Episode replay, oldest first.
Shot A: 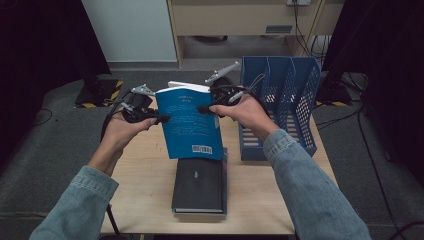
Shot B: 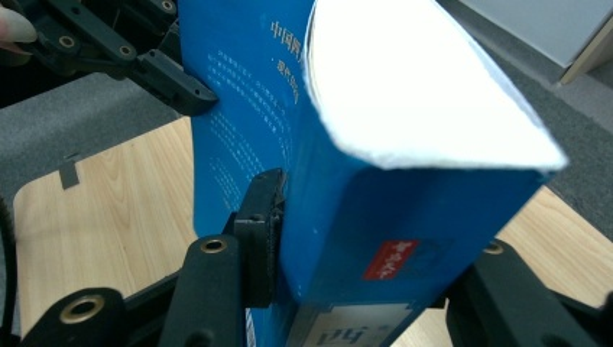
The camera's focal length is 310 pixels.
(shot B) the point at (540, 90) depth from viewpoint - 1.257 m.
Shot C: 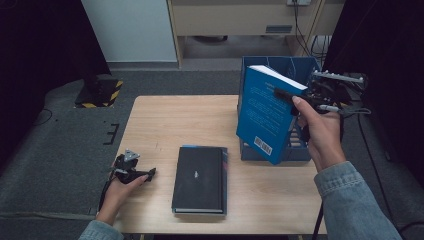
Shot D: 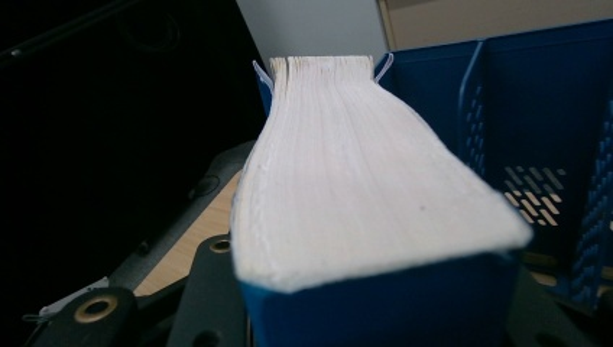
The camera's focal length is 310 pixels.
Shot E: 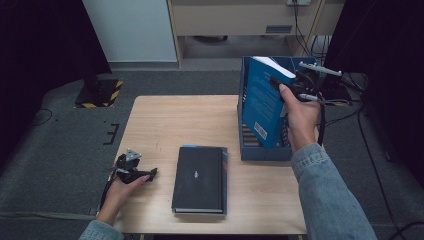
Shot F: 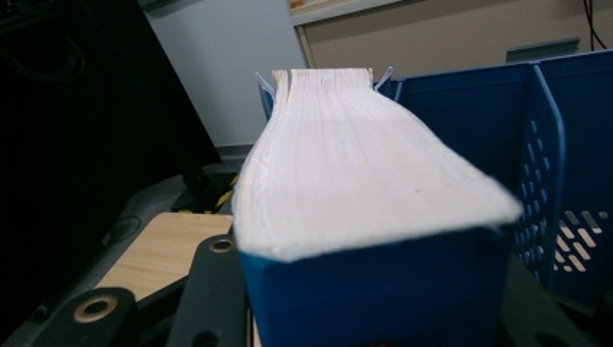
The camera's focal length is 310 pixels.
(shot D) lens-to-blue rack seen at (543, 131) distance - 0.274 m.
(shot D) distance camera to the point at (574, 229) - 0.324 m.
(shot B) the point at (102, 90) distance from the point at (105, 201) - 1.274 m.
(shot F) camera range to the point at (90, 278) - 1.492 m.
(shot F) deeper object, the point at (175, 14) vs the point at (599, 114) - The point at (175, 14).
